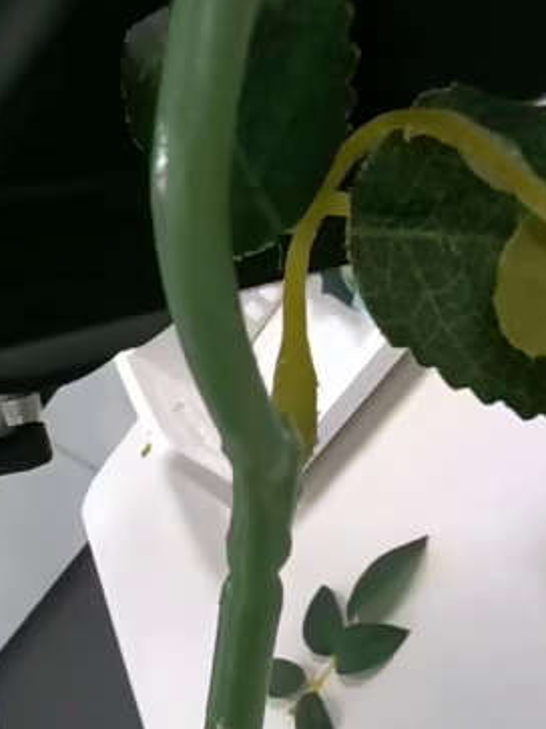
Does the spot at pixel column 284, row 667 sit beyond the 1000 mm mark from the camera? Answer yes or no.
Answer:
no
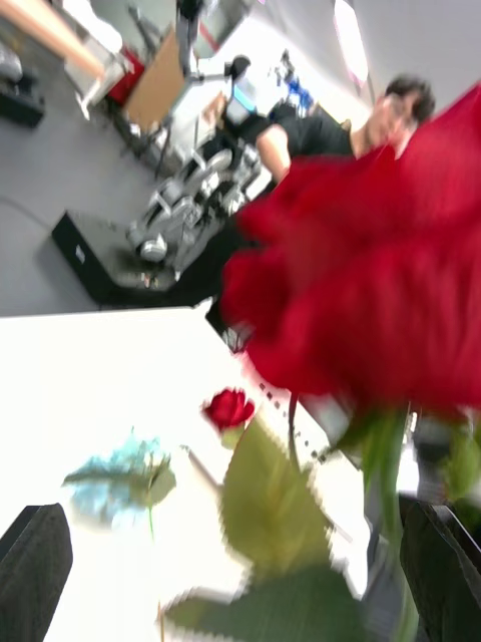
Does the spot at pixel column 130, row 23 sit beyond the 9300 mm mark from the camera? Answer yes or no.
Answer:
no
